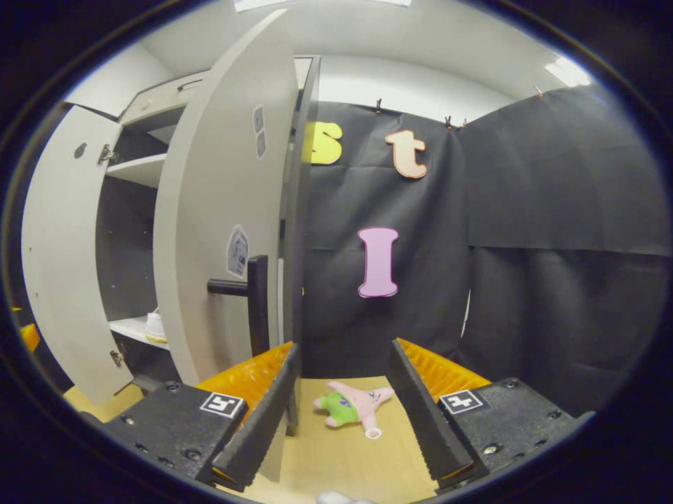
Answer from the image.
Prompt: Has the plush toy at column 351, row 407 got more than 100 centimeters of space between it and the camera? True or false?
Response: False.

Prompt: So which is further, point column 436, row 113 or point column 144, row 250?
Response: point column 436, row 113

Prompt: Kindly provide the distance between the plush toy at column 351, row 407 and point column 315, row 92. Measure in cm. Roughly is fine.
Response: 92

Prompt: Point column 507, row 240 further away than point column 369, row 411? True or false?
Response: True.

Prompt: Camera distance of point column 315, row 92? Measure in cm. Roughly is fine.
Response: 34

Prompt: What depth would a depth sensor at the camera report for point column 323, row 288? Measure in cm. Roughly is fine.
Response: 87

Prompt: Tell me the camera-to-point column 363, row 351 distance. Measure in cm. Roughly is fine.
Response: 90

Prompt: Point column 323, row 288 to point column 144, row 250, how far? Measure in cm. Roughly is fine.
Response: 68

